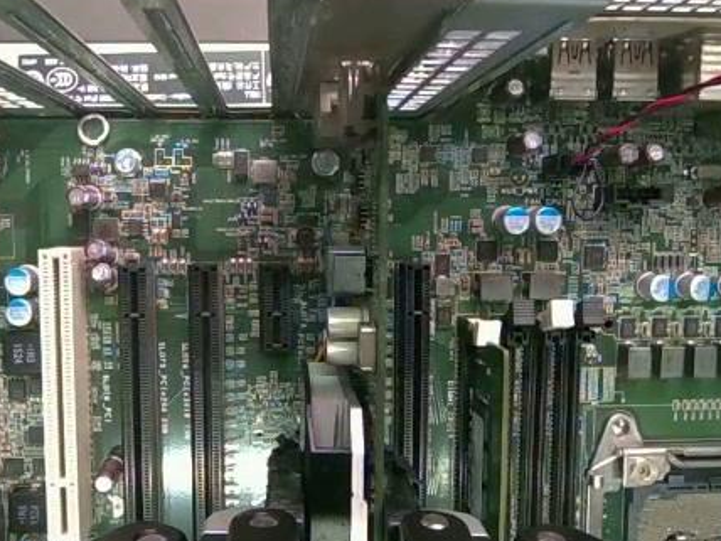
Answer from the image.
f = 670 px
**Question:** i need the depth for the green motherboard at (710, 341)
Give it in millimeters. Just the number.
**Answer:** 217

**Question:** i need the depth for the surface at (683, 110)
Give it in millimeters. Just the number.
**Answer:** 199

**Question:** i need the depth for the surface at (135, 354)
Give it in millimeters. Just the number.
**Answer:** 194

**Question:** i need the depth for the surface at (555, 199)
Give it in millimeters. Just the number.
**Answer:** 207

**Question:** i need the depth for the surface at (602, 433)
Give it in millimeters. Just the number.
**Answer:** 215

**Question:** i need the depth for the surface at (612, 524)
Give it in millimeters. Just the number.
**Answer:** 217

